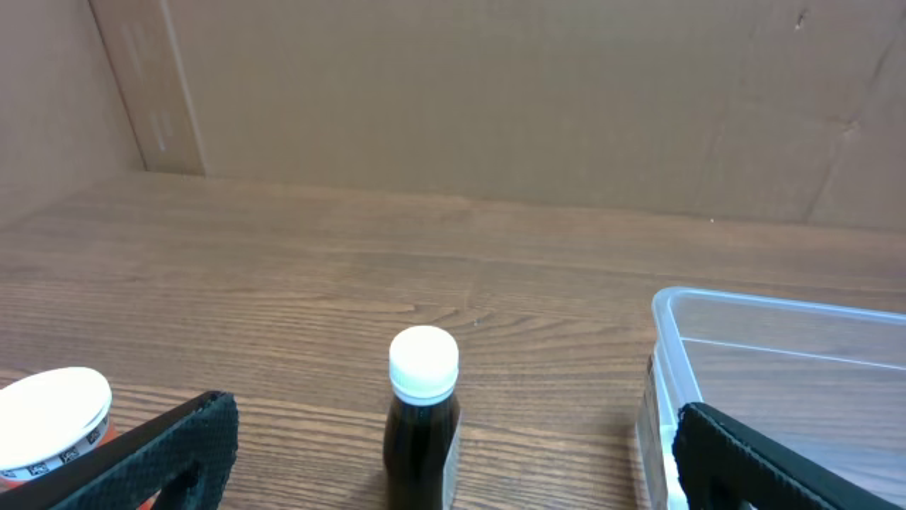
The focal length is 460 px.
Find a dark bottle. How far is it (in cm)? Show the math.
Position in the image: (422, 418)
Opposite edges: (388, 417), (459, 417)
Size in the image = 459 - 388 = 71 px
Real size ≈ 3.0 cm
Distance = focal length × real size / size in the image = 460 × 3.0 / 71 = 19.4 cm
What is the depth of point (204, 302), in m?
0.40
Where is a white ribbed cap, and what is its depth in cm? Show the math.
Position in the image: (422, 347)
Opposite edges: (423, 326), (423, 405)
Size in the image = 405 - 326 = 79 px
Real size ≈ 3.5 cm
Distance = focal length × real size / size in the image = 460 × 3.5 / 79 = 20.4 cm
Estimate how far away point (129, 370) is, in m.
0.32
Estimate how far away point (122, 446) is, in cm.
6.7
